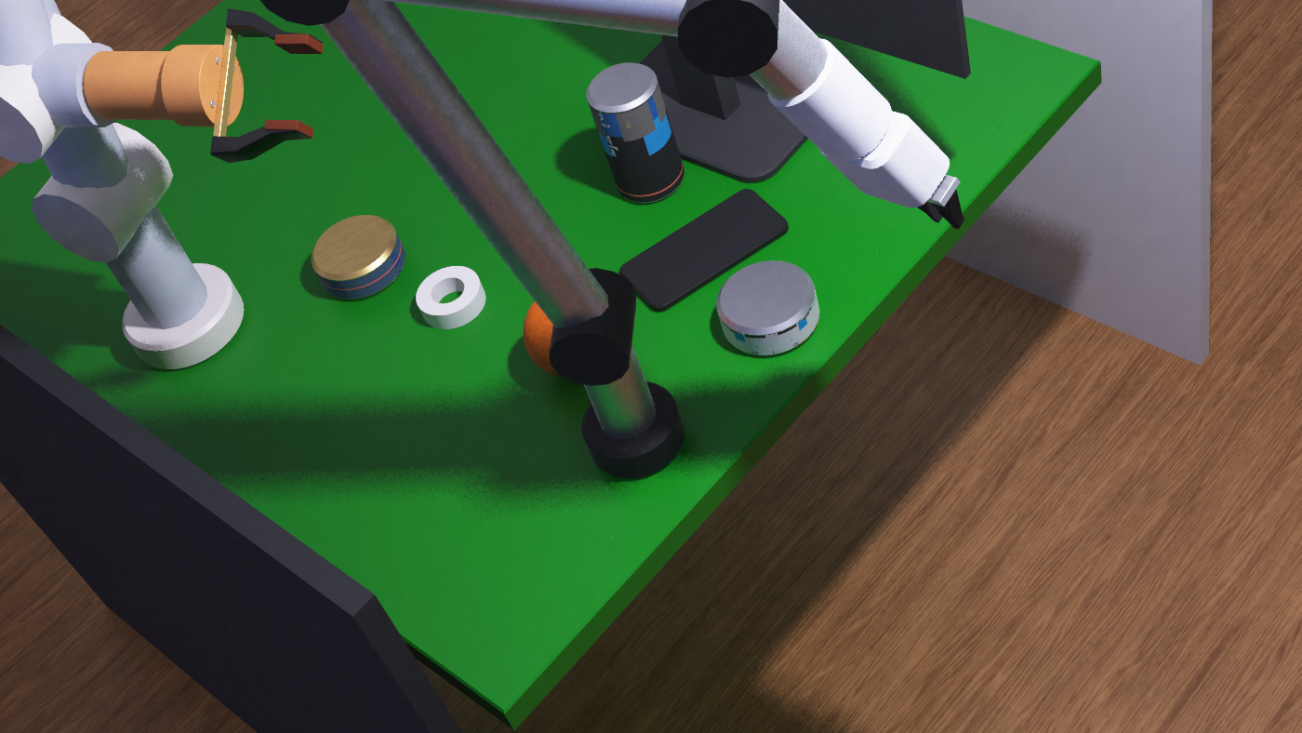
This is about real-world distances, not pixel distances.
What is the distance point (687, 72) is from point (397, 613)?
1.944 feet

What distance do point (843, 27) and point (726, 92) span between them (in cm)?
18.6

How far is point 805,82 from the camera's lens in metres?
1.10

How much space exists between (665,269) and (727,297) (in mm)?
97

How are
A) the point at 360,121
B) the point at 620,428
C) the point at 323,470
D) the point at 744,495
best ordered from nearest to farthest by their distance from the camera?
the point at 620,428, the point at 323,470, the point at 360,121, the point at 744,495

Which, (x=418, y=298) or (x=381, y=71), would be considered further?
(x=418, y=298)

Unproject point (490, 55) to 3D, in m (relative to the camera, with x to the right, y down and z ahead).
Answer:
(-0.169, -0.328, 1.847)

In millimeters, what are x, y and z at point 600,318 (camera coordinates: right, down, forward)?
(-38, -36, 1317)

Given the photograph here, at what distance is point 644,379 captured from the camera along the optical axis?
1.40 metres

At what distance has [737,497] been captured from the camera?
2163 millimetres

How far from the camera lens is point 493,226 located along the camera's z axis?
1240mm

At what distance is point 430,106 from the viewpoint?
1163 mm

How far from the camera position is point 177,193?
5.968 ft

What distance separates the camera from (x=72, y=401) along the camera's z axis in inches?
51.94

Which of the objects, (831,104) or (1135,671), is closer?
(831,104)

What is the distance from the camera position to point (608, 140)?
5.214 ft

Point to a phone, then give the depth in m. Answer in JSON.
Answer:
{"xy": [703, 249], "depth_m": 1.574}

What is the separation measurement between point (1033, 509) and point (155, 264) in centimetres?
104.6
